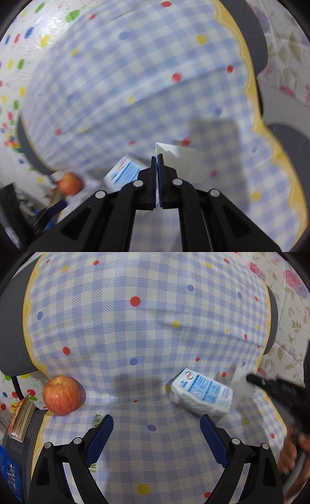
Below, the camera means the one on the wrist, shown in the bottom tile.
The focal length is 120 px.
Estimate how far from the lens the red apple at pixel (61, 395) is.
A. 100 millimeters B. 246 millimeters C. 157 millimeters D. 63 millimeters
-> C. 157 millimeters
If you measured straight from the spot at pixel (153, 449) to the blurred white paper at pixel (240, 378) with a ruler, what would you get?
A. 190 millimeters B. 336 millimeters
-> A. 190 millimeters
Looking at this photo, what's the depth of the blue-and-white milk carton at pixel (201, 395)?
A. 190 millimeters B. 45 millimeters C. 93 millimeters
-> A. 190 millimeters
